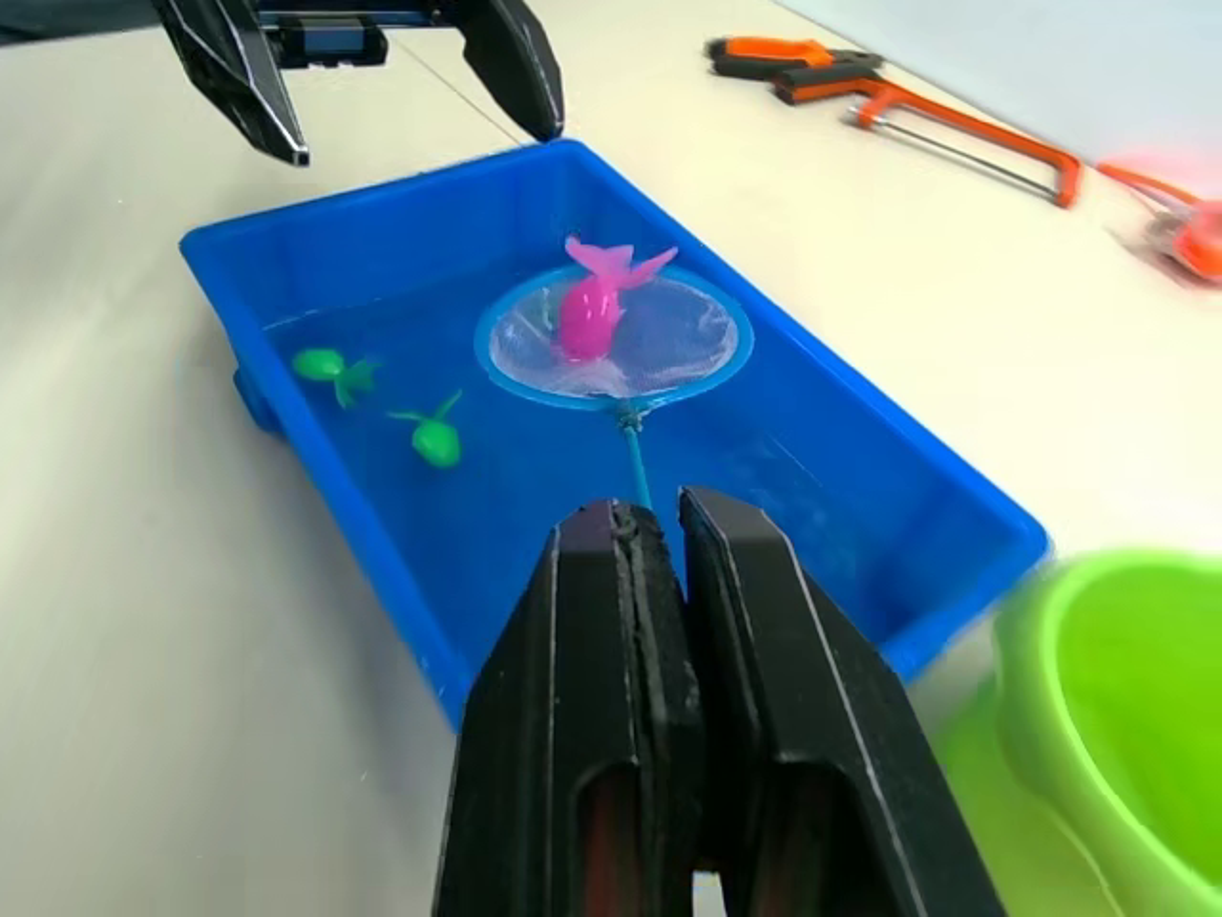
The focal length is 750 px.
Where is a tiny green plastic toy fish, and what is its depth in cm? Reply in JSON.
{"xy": [316, 363], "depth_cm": 32.1}
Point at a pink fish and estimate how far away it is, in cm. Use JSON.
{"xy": [592, 314], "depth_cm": 21.8}
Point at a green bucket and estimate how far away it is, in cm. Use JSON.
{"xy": [1083, 759], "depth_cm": 15.6}
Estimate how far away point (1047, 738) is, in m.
0.16
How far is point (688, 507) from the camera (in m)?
0.08
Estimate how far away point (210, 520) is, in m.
0.30
